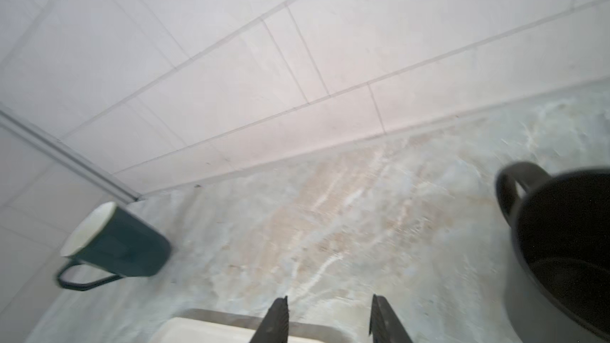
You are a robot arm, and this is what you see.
If the gripper were moved 10 centimetres forward, would its fingertips stop short of the black mug located at 598,266? no
Does shifting the gripper leftward increase its distance from the black mug located at 598,266? yes
